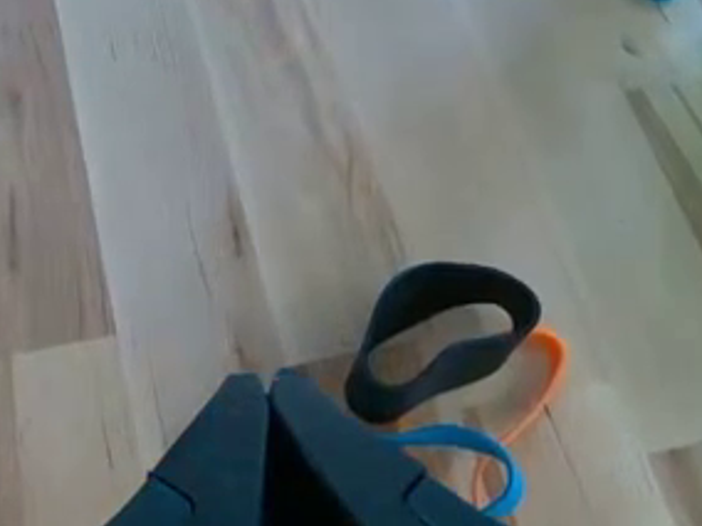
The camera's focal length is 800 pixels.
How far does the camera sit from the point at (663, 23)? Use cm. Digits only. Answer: 30.3
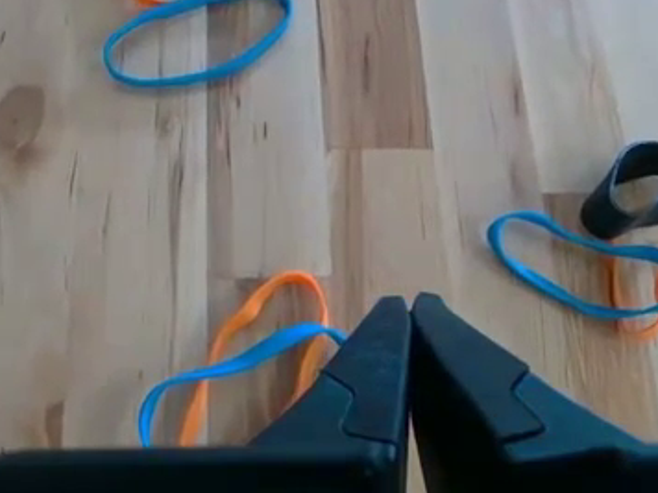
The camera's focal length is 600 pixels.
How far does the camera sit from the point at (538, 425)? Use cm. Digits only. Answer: 6.1
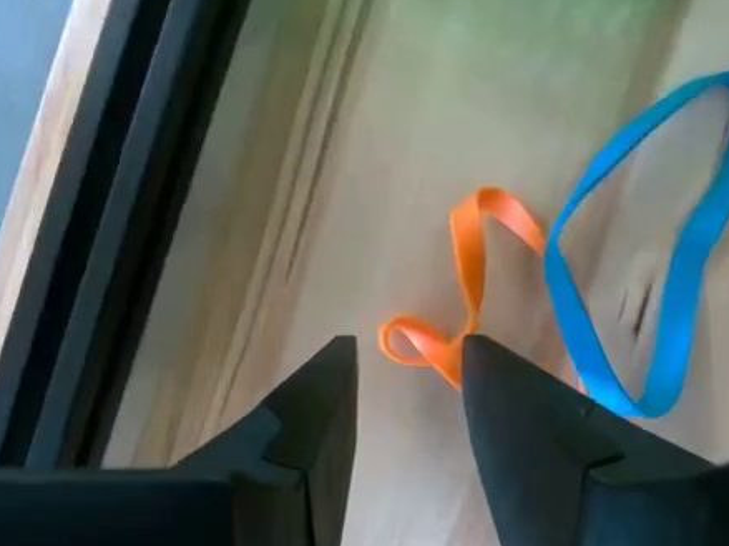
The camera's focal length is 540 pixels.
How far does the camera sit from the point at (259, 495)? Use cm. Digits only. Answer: 4.0
